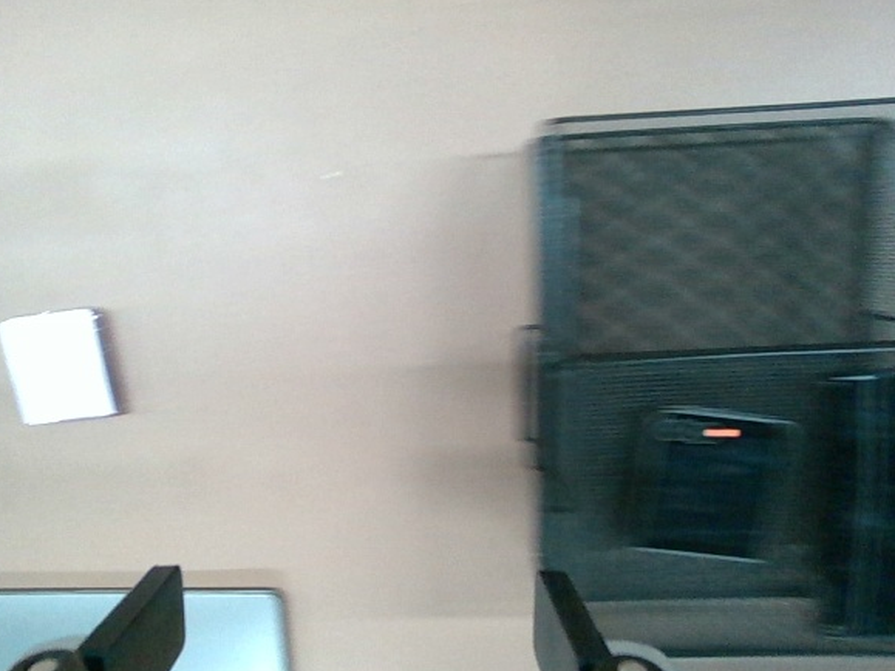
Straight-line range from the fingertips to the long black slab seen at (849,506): 30 centimeters.
